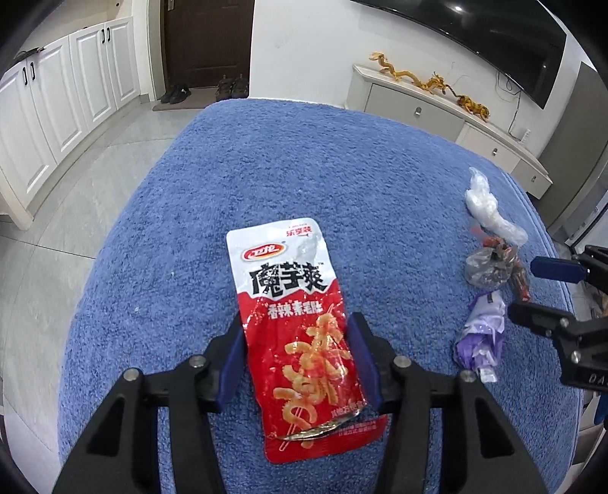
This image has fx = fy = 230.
camera range to the surface at [300, 210]	18 centimetres
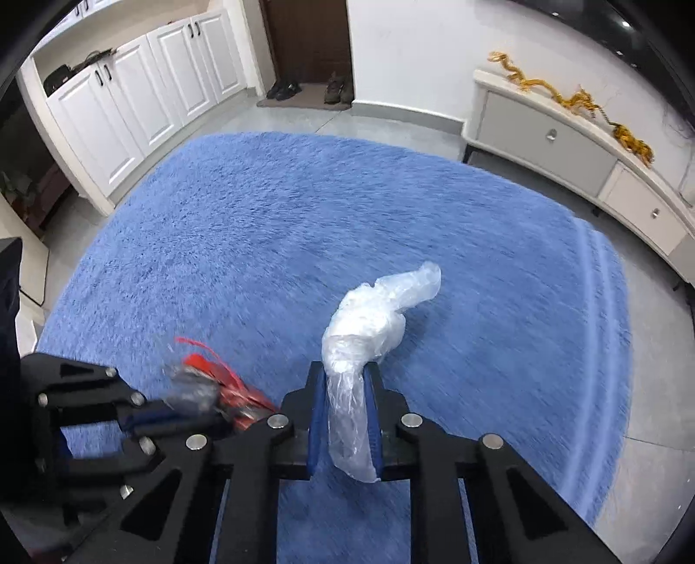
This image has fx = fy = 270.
camera range to the surface at [263, 127]	129 centimetres
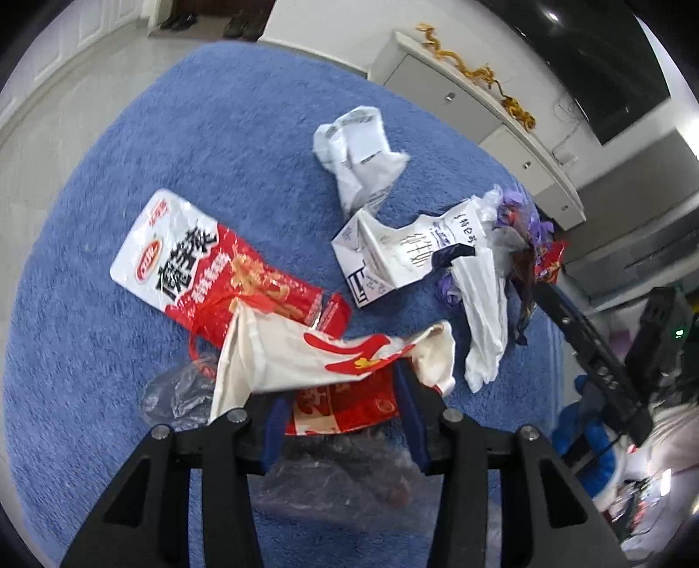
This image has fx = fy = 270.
camera range to the surface at [202, 284]	13 centimetres
